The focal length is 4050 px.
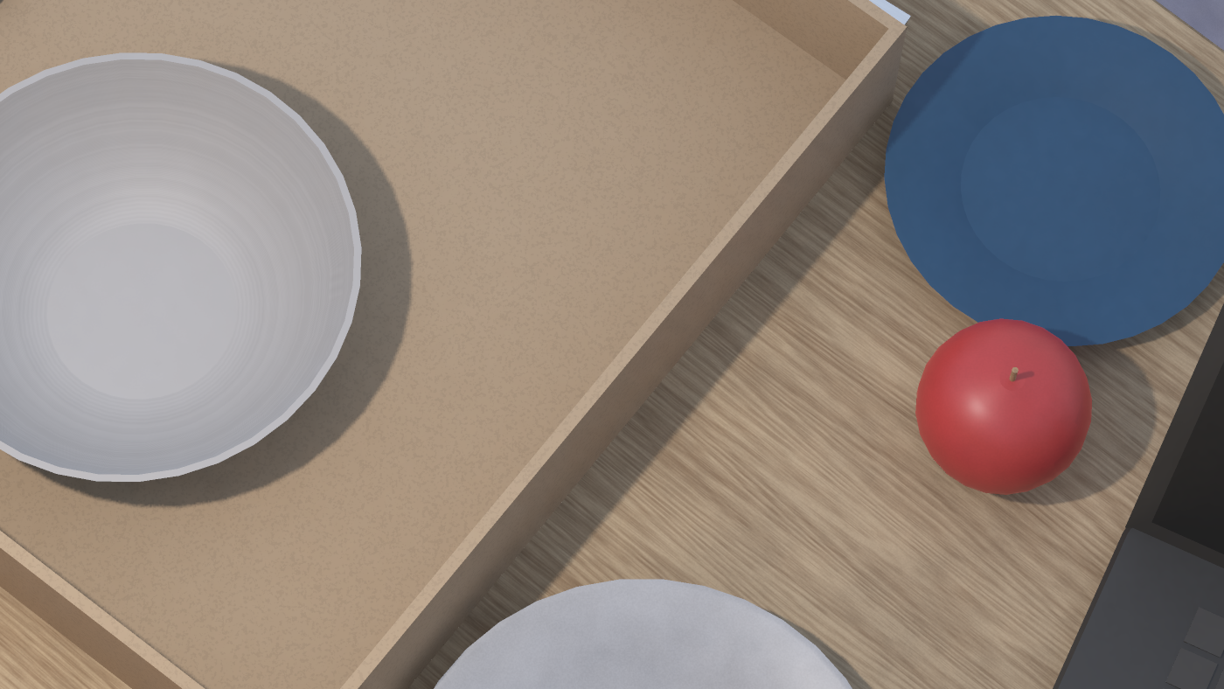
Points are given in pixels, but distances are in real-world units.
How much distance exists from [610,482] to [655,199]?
0.416 ft

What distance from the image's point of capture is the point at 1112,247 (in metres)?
1.711

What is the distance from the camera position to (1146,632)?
5.390ft

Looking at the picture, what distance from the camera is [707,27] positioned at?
174.6 centimetres

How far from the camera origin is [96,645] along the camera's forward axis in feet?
5.296

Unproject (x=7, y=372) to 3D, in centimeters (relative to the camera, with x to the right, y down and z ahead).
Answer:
(-24.9, 1.2, 166.9)

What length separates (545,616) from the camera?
1.631 metres

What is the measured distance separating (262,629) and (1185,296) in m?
0.407

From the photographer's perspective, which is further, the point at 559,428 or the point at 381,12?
the point at 381,12

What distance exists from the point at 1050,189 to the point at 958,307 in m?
0.073

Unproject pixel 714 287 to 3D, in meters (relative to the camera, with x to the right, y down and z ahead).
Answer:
(0.042, -0.024, 1.664)

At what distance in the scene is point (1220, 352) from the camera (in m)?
1.562

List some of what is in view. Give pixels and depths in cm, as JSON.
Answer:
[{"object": "plate", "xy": [1060, 178], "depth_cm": 172.2}]

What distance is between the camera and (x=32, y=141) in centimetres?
168.6

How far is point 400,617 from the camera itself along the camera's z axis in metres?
1.574

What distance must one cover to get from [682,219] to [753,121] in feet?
0.180
